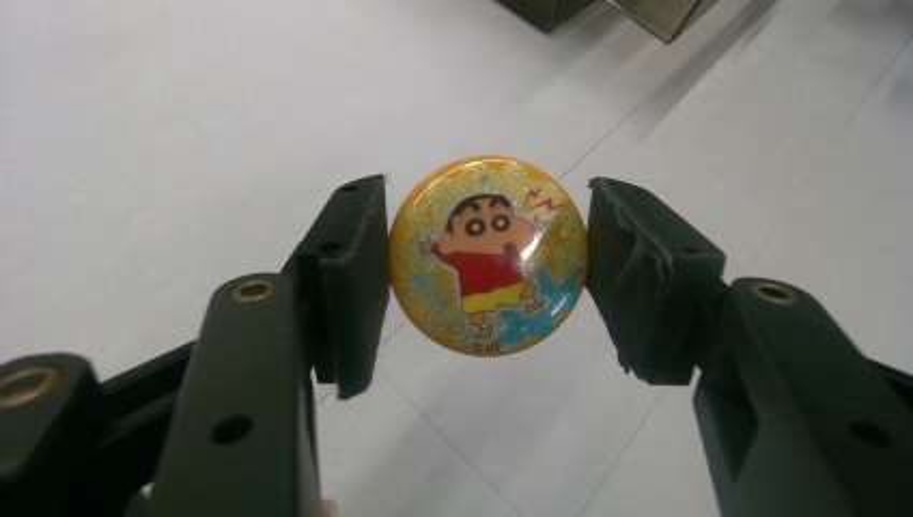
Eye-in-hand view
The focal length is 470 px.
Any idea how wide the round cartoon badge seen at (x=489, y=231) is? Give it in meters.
0.040 m

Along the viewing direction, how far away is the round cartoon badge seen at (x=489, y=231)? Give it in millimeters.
92 mm

